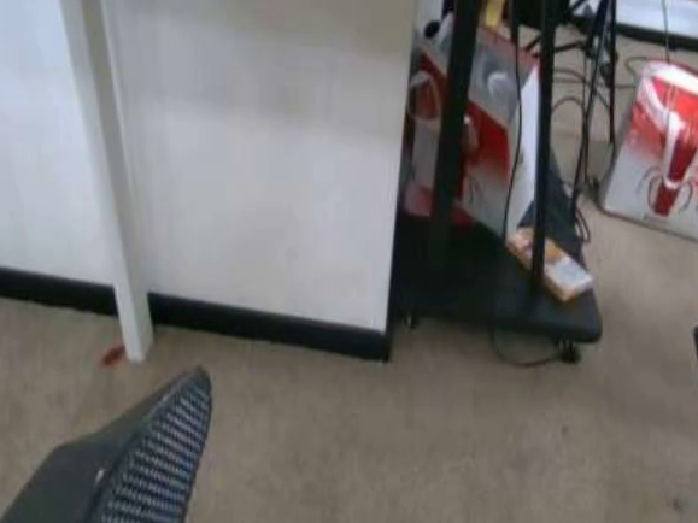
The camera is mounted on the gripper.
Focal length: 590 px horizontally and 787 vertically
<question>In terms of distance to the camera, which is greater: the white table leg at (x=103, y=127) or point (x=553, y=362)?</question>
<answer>Point (x=553, y=362)</answer>
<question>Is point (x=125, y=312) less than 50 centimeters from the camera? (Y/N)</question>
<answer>N</answer>
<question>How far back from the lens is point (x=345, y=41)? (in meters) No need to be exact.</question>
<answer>0.86 meters</answer>
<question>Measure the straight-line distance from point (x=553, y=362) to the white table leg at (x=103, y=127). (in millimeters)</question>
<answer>841 millimeters</answer>
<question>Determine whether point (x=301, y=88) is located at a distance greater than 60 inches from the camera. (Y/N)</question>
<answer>N</answer>
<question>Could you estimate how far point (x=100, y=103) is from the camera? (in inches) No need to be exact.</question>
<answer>33 inches</answer>
